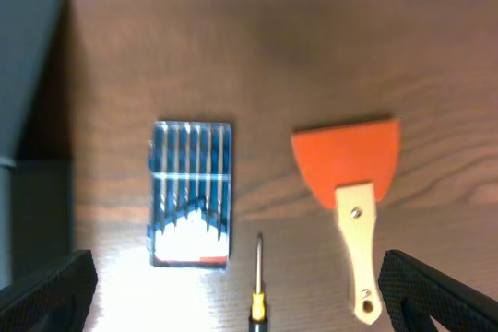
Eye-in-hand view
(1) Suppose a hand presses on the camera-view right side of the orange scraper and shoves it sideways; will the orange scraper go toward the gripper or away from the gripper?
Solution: toward the gripper
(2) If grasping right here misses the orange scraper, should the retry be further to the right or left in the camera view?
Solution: right
